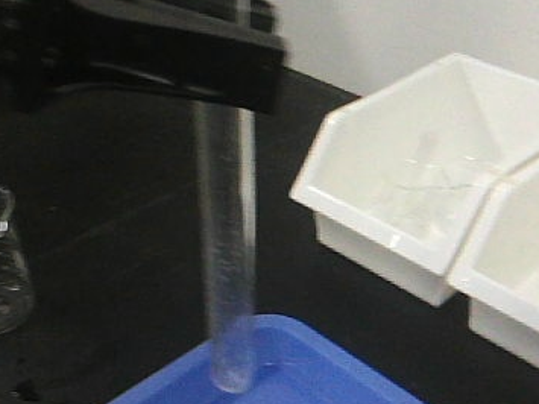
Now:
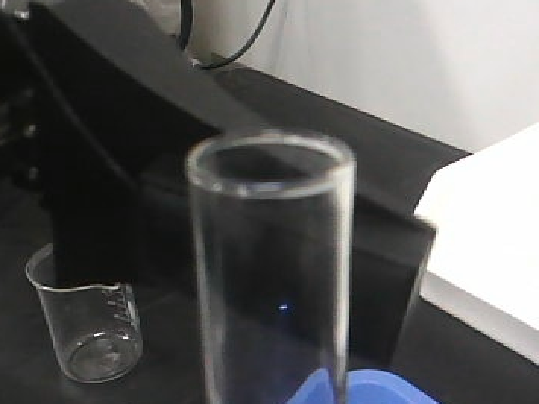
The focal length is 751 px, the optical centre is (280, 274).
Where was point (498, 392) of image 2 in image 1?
[393, 332]
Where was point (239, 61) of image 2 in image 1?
hidden
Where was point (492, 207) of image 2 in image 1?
[387, 151]
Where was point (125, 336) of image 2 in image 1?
[15, 288]
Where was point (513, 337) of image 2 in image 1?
[407, 279]
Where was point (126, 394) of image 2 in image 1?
[17, 349]
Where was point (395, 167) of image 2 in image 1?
[292, 113]
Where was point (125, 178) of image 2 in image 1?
moved
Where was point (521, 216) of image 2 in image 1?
[415, 160]
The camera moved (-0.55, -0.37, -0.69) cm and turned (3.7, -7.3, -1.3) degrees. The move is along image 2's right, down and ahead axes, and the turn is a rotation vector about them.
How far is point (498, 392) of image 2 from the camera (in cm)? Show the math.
Same point in image 1: (393, 332)
Lens distortion: small
Corrected for the turn = (393, 332) rotated by (-3.7, 7.3, 1.3) degrees = (493, 387)
Disparity in x = 493 − 498 = -5 px, too small to triangulate
Estimated depth ≈ 56.9 cm
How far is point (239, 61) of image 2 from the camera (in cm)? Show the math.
Same point in image 1: hidden, so can't triangulate
Estimated depth ≈ 122.5 cm
